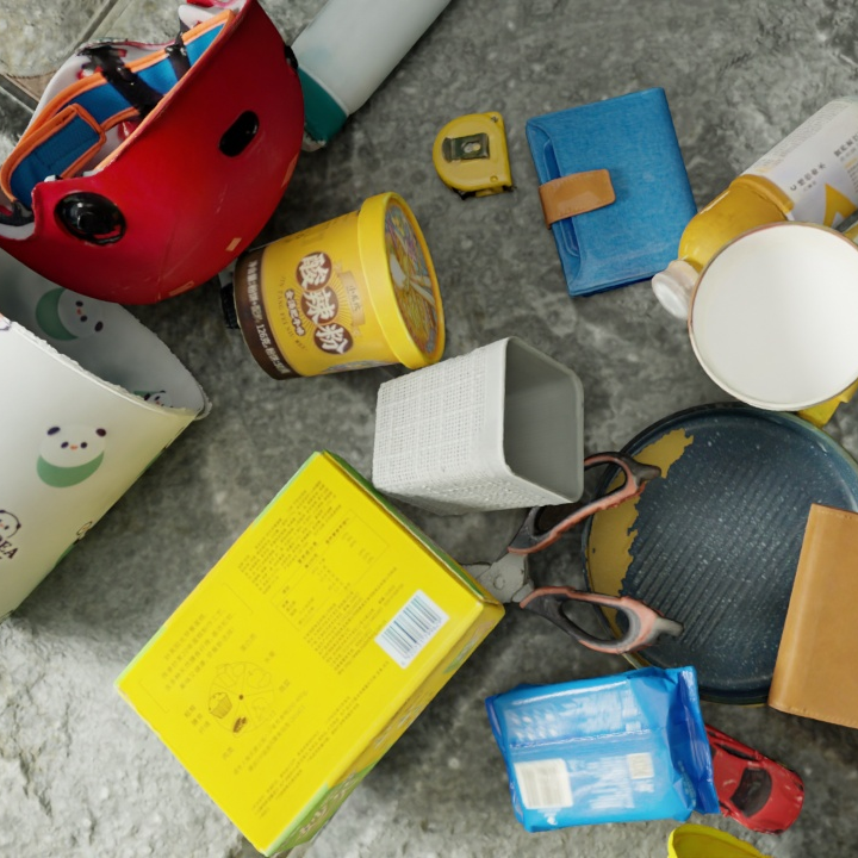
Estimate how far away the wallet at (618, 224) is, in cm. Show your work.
Edges: (593, 102), (639, 281)
Real size ≈ 13.0 cm
Size in the image = sqrt((639 - 593)^2 + (281 - 102)^2) = 185 px
Focal length ≈ 1090 px
Depth = focal length * real size / size in the image = 1090 * 13.0 / 185 = 76.6 cm
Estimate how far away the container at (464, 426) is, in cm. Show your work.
Edges: (374, 426), (583, 425)
Real size ≈ 13.7 cm
Size in the image = sqrt((583 - 374)^2 + (426 - 425)^2) = 209 px
Depth = focal length * real size / size in the image = 1090 * 13.7 / 209 = 71.4 cm
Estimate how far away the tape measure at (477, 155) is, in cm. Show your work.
Edges: (471, 114), (471, 196)
Real size ≈ 6.0 cm
Size in the image = 196 - 114 = 82 px
Depth = focal length * real size / size in the image = 1090 * 6.0 / 82 = 79.8 cm
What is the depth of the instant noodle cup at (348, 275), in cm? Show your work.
Edges: (225, 296), (441, 296)
Real size ≈ 14.8 cm
Size in the image = 441 - 225 = 216 px
Depth = focal length * real size / size in the image = 1090 * 14.8 / 216 = 74.7 cm
